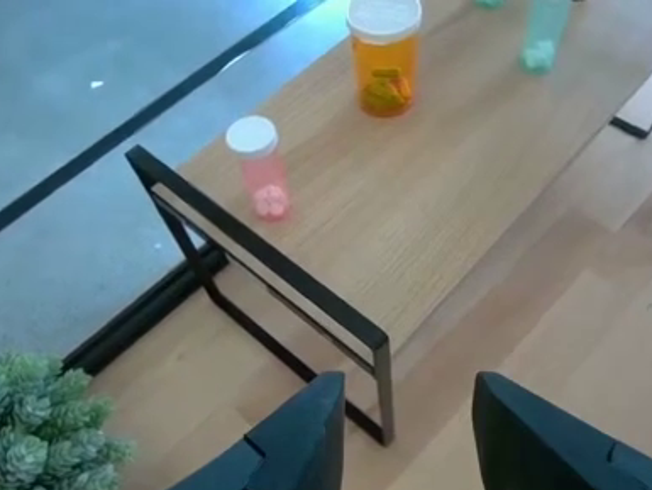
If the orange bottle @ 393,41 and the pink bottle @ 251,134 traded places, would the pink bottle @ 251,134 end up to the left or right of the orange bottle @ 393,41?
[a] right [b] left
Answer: a
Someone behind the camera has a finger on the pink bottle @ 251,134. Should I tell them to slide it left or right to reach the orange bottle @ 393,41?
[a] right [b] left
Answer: a
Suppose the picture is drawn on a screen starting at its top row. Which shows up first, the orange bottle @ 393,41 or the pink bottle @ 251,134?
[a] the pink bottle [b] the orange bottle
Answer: b
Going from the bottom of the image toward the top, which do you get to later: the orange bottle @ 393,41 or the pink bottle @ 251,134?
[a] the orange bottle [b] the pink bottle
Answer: a
